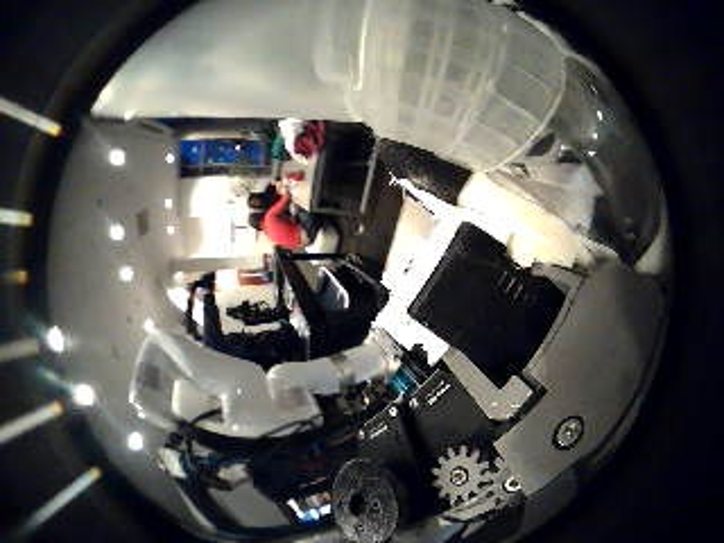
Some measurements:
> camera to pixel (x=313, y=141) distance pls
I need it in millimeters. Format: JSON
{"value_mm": 1050}
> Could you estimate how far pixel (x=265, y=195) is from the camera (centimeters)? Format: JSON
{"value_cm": 212.9}
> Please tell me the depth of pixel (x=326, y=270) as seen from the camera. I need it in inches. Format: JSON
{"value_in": 39.7}
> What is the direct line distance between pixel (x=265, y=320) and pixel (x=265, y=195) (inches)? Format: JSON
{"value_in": 74.1}
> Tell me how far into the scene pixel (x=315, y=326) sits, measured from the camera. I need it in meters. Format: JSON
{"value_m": 0.602}
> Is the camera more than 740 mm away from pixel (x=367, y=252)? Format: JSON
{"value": true}
